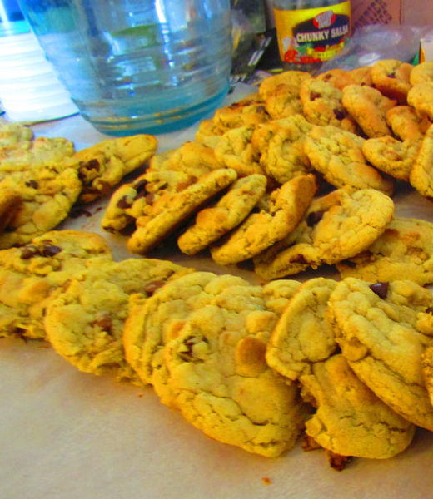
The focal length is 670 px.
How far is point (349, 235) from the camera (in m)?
0.34
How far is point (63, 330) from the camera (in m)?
0.31
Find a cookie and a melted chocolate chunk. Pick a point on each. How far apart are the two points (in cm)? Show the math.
Cookie: at (216, 362), depth ≈ 28.1 cm
Melted chocolate chunk: at (190, 348), depth ≈ 27.9 cm
Offset in the image plane ≈ 1.3 cm
Depth offset = 28.1 - 27.9 = 0.2 cm
Straight-line distance = √(offset in the image plane² + depth offset²) = √(1.3² + 0.2²) = 1.3 cm
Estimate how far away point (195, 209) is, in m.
0.36
